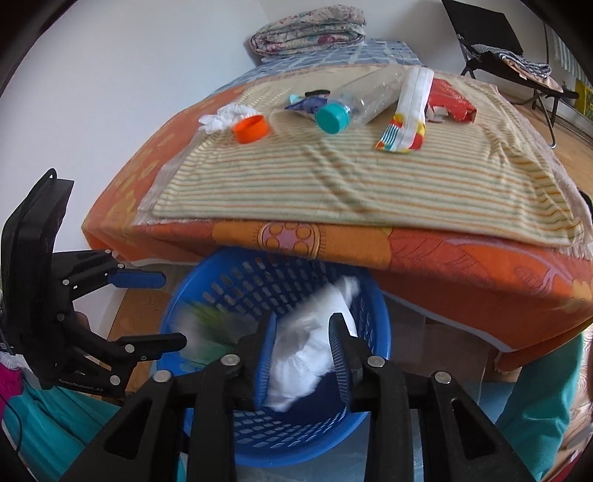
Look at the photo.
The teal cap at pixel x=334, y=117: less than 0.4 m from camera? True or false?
True.

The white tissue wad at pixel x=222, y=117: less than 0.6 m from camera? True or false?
True.

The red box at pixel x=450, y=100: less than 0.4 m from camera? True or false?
True.

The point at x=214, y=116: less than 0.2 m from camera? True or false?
False.

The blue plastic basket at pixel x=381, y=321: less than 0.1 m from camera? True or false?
False.

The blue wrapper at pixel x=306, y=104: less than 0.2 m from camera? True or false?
False.

